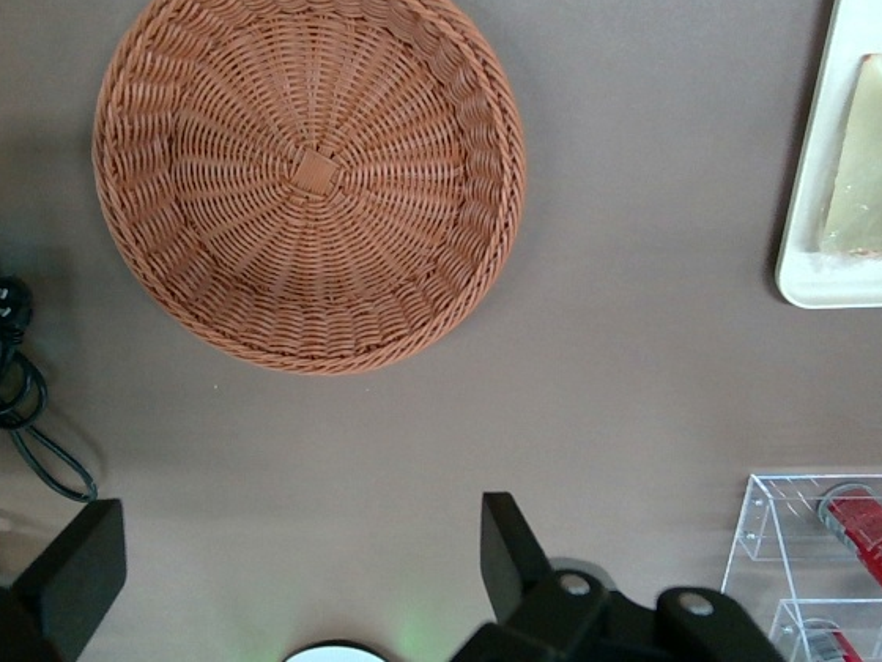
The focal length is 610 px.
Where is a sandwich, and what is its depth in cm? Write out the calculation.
Pixel: (862, 158)
Endpoints: (856, 84), (856, 256)
Apparent size = 256 − 84 = 172 px
True size ≈ 13.1 cm
Depth = focal length × true size ÷ apparent size = 610 × 13.1 ÷ 172 = 46.5 cm
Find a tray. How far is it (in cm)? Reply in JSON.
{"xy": [810, 271], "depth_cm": 48.3}
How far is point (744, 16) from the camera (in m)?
0.418
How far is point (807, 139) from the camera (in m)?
0.444
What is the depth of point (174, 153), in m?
0.449
